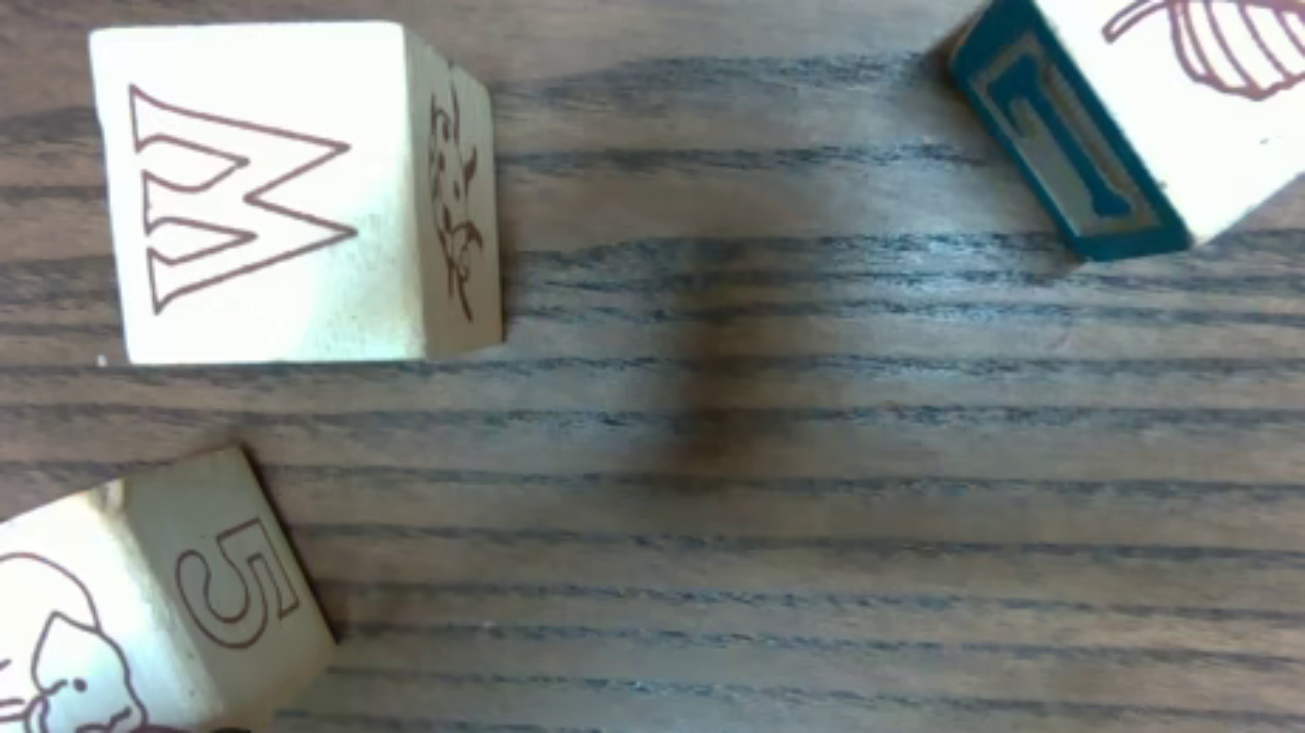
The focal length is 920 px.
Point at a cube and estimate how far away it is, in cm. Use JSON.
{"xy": [297, 133], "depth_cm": 8.3}
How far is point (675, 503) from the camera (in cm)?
11.8
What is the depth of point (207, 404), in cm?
11.8
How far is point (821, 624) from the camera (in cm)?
12.0
